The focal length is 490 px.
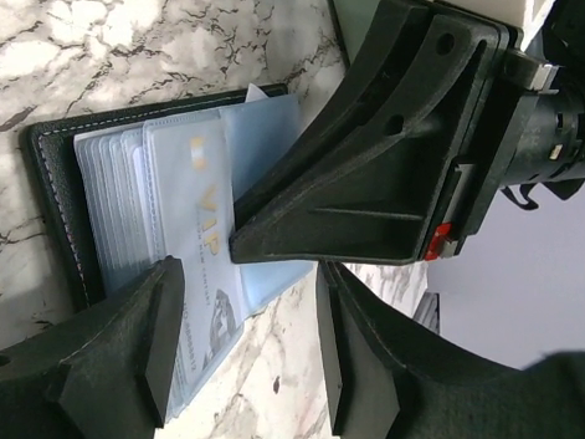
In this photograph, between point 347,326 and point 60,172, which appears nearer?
point 347,326

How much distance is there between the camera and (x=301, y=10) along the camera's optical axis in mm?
282

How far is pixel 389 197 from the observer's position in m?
0.206

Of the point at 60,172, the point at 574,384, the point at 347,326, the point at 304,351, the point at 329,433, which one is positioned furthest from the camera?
the point at 329,433

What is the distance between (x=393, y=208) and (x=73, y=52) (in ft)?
0.435

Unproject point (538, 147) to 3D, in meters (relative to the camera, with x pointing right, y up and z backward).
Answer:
(0.106, 0.031, -0.212)

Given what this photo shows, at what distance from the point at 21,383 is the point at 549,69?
17.5cm

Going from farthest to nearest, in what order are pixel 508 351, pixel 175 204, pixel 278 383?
pixel 508 351
pixel 278 383
pixel 175 204

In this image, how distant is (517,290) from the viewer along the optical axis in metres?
0.693

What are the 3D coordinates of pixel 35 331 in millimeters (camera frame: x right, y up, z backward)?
(-72, -31, -133)

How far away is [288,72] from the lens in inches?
10.63

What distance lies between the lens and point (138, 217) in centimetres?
14.2

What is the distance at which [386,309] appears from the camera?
104mm

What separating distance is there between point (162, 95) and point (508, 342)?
27.20 inches

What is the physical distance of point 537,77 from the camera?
166 millimetres

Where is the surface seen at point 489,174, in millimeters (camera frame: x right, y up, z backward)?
(78, 18, -194)

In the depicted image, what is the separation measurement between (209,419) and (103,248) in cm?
11.0

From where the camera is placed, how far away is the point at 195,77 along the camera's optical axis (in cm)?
19.4

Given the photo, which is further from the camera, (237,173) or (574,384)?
(237,173)

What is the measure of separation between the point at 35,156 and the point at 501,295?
27.36 inches

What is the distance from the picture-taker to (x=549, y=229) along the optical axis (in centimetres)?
65.2

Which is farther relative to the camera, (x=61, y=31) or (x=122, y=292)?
(x=61, y=31)

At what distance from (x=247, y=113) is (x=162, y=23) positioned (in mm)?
53
